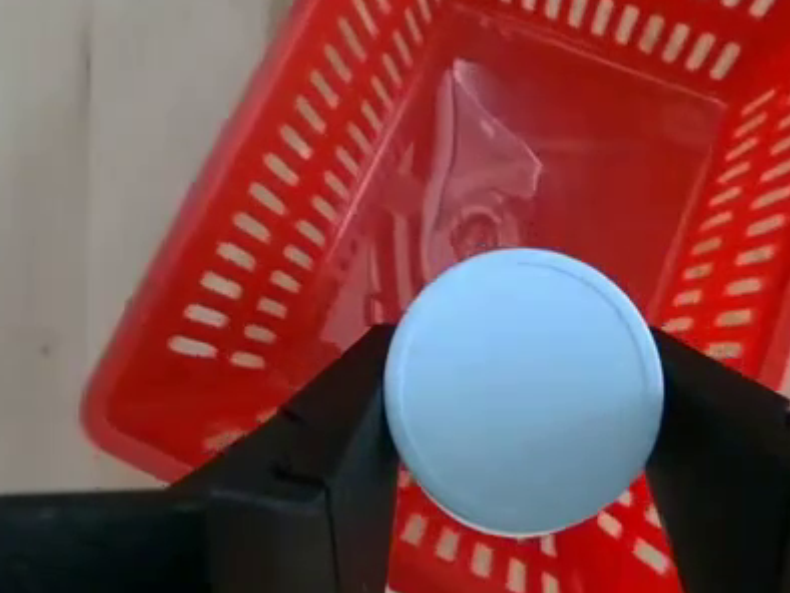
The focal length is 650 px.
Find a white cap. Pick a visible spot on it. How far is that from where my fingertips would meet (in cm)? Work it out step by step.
Where the fingertips would meet: at (527, 350), depth ≈ 10.9 cm
White cap: at (522, 389), depth ≈ 8.2 cm
Ahead = object depth − fingertip depth = 8.2 − 10.9 = -2.7 cm
Right of the fingertips ≈ -0.3 cm
Down from the fingertips ≈ 0.0 cm
Total distance = √(ahead² + right² + down²) = √((-2.7)² + (-0.3)² + 0.0²) = 2.7 cm
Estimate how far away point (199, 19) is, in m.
0.20
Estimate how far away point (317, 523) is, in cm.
6.0
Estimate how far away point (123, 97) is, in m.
0.19
